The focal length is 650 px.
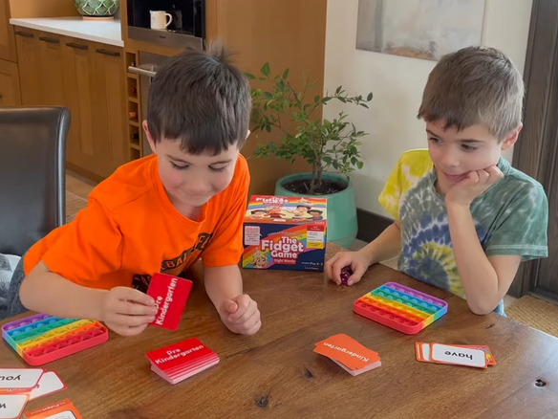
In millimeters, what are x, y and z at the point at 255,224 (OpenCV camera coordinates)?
(-46, 29, 1295)

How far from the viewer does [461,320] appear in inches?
43.2

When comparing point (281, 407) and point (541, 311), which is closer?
point (281, 407)

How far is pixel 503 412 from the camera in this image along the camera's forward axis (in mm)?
860

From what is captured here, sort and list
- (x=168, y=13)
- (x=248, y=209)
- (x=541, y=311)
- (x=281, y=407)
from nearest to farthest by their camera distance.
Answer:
1. (x=281, y=407)
2. (x=248, y=209)
3. (x=541, y=311)
4. (x=168, y=13)

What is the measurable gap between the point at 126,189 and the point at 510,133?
0.72 m

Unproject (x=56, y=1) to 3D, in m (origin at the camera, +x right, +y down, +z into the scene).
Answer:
(-1.52, -1.42, 4.54)

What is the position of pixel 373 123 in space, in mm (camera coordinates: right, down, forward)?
(463, -421, 3184)

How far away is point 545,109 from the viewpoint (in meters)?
2.52

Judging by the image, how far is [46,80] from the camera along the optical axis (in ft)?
14.0

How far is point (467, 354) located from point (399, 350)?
0.34 feet

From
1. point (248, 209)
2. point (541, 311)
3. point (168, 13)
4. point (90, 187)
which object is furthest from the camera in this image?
point (90, 187)

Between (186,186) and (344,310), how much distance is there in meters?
0.35

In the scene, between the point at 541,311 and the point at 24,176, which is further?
the point at 541,311

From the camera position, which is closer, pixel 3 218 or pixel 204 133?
pixel 204 133

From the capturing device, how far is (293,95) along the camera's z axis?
3168mm

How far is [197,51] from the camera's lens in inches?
44.2

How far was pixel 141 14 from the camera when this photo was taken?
3487mm

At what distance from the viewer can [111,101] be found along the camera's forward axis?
12.7 feet

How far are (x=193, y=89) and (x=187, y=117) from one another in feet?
0.17

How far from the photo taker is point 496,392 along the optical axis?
2.96 ft

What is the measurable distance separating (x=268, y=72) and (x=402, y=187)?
63.5 inches

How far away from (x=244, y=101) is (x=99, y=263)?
0.37 metres
